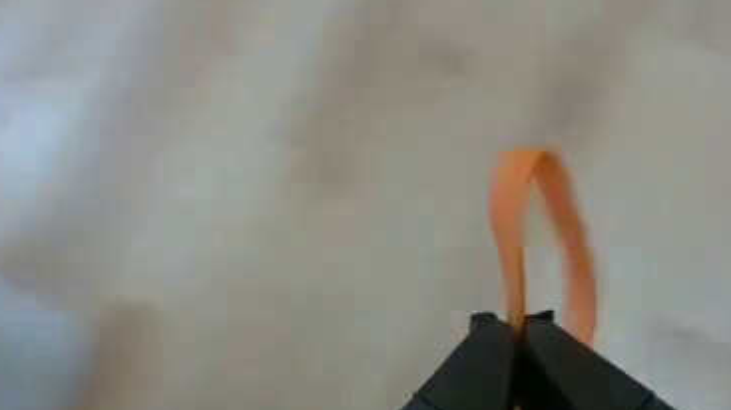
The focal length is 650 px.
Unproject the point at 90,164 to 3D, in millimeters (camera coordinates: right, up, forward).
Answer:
(-131, 19, 333)

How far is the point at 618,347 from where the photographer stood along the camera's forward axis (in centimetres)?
25.1

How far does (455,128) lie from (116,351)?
18.1cm

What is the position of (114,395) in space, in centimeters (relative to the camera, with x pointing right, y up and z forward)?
(-10.7, -8.3, 29.3)

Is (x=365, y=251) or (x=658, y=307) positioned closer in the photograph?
(x=658, y=307)

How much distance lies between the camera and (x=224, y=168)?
1.038 feet

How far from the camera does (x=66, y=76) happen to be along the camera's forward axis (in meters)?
0.352

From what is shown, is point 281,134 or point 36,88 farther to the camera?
point 36,88

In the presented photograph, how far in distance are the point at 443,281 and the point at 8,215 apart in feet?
0.696

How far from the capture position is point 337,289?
0.936 ft

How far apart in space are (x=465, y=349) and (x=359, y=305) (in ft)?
0.636

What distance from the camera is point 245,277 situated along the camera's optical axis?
0.973ft

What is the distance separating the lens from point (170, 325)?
29.7 centimetres

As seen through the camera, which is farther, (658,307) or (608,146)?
(608,146)

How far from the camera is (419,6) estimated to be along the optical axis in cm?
32.1

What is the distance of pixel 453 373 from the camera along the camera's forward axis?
3.15 inches

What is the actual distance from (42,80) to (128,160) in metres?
0.070
